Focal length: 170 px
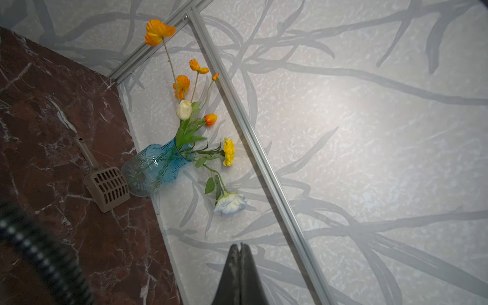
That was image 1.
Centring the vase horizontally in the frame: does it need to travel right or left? right
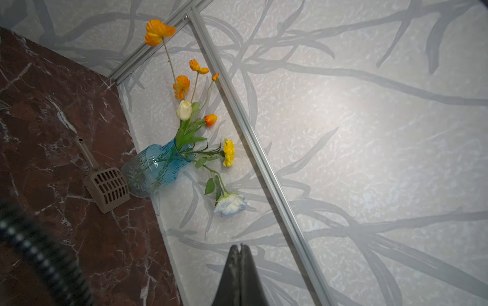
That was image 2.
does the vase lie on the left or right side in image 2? left
